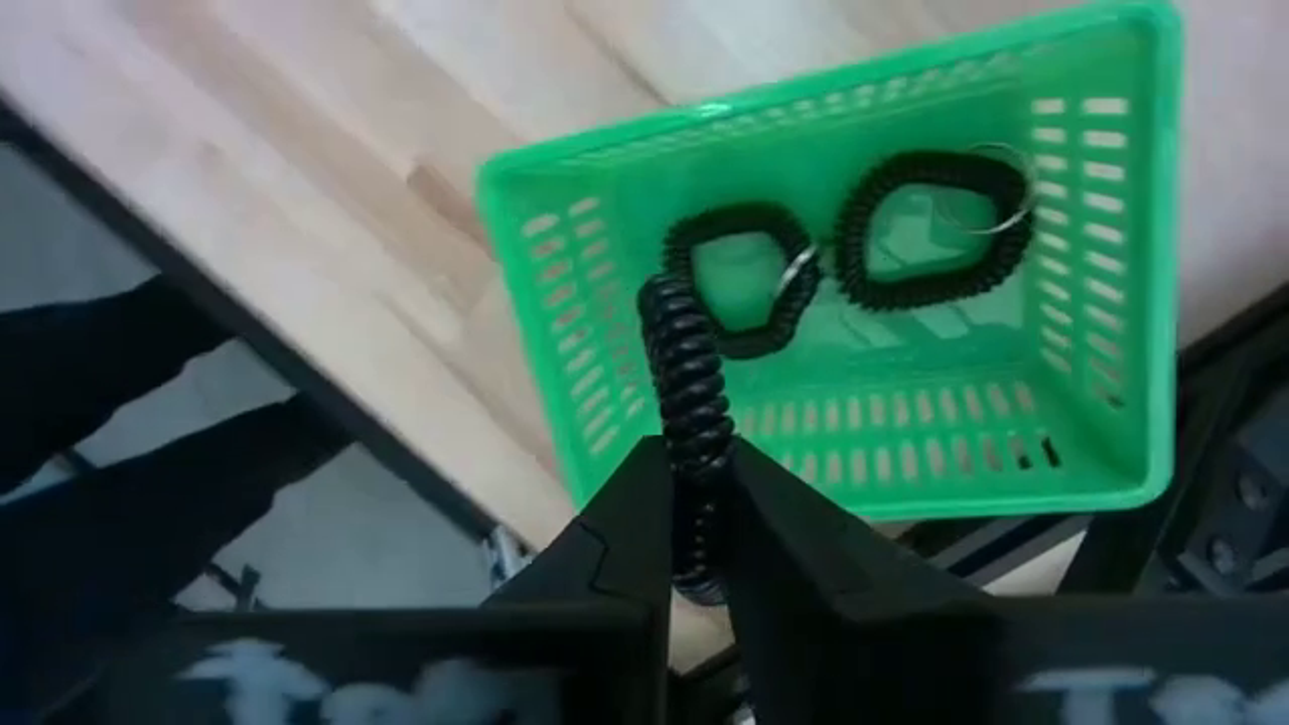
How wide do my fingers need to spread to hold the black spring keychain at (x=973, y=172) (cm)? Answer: 5.3 cm
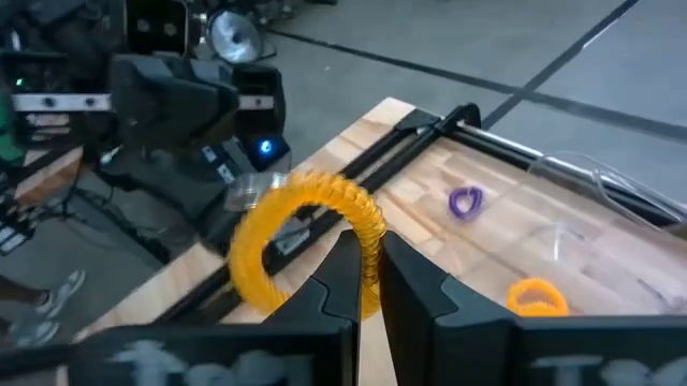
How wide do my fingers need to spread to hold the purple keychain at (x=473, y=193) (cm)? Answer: 4.3 cm
